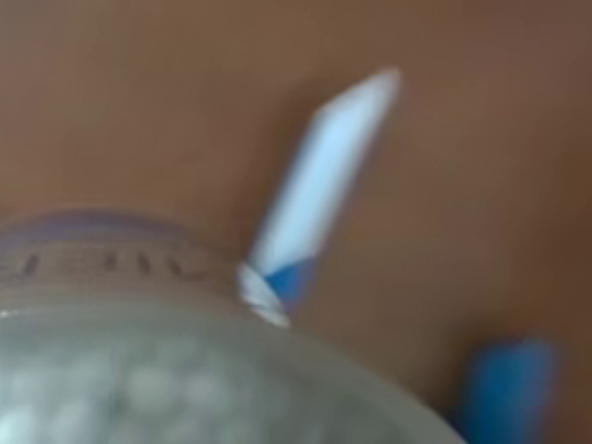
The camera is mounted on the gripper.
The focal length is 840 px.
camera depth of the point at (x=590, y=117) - 20.3cm.
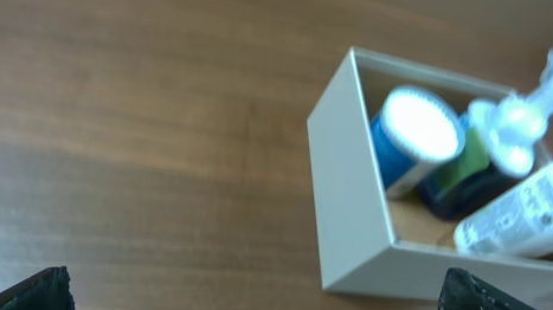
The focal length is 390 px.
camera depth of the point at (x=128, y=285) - 27.4cm.
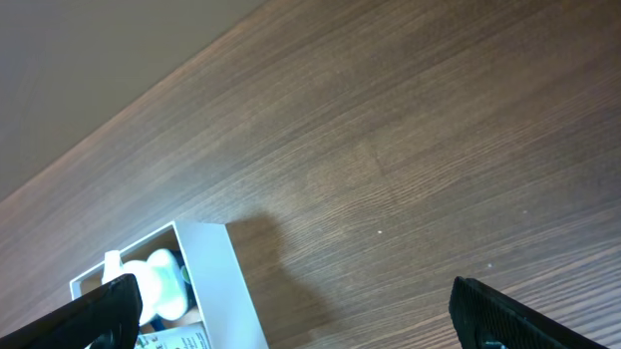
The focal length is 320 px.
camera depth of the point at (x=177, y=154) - 51.9cm.
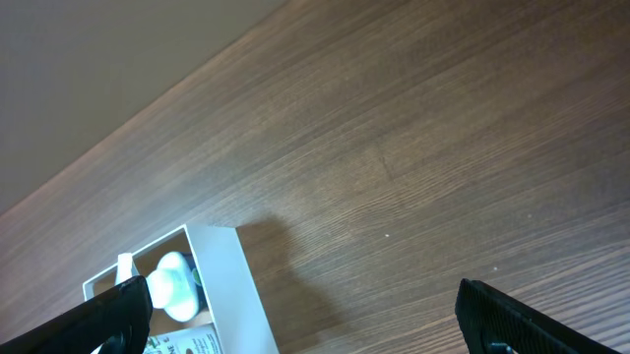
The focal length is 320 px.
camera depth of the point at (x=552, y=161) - 34.3cm.
